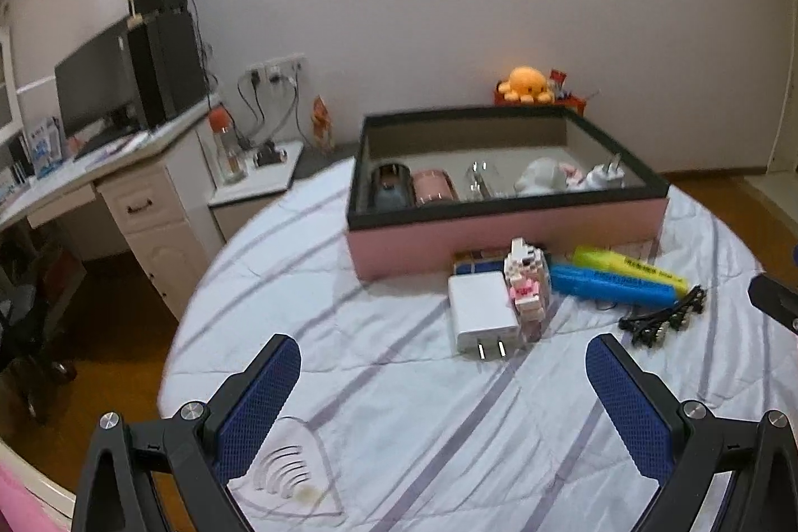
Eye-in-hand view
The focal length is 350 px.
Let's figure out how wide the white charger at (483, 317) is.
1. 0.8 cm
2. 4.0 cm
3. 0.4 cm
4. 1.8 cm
2
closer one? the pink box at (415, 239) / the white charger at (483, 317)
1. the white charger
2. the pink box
1
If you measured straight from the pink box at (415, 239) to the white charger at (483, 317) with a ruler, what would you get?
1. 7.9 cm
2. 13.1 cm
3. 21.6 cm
1
